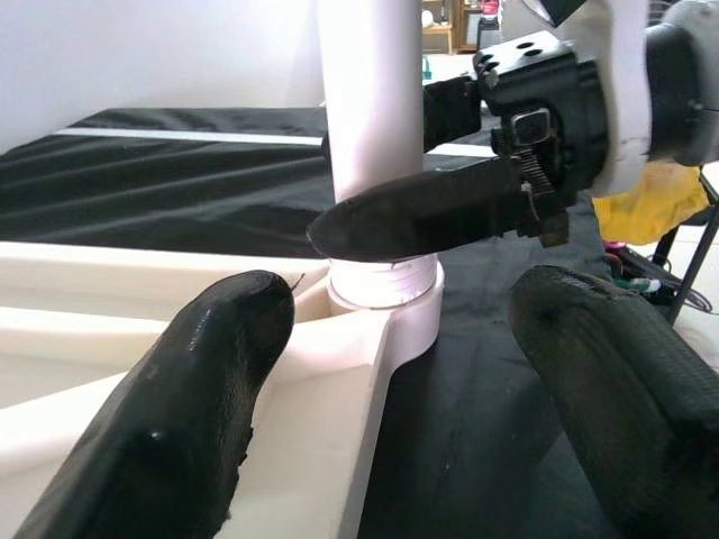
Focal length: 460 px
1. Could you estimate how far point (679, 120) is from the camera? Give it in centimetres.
14.1 cm
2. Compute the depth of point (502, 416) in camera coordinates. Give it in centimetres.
21.1 cm
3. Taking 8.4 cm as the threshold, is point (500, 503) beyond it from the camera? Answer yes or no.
Yes
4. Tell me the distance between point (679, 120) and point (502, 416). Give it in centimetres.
14.0 cm
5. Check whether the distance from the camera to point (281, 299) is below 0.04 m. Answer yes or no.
No
